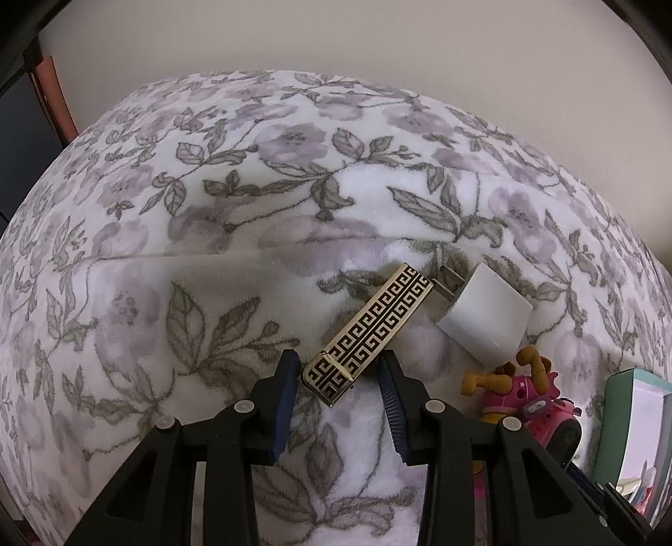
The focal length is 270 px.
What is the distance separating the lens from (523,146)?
0.247 metres

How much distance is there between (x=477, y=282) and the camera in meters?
0.121

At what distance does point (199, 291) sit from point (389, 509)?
15.2 cm

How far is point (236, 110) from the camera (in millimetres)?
240

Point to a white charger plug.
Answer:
[486,321]

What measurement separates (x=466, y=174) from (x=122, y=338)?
27.7cm

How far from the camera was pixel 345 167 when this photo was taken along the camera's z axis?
19.1 cm

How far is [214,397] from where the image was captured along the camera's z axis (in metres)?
0.110

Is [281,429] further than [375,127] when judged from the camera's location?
No

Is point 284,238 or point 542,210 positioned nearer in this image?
point 284,238

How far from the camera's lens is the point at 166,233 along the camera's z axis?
6.15 inches

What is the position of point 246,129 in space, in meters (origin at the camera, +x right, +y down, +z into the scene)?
(-0.086, -0.140, 0.218)

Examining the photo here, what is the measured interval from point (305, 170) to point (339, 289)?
100mm

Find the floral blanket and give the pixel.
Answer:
(187, 261)

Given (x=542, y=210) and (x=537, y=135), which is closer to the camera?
(x=542, y=210)

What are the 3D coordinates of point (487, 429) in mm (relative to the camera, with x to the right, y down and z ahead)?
(48, 49, 63)

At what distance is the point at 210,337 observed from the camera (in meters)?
0.124

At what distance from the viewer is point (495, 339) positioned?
107 millimetres

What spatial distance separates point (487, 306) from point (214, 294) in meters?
0.143
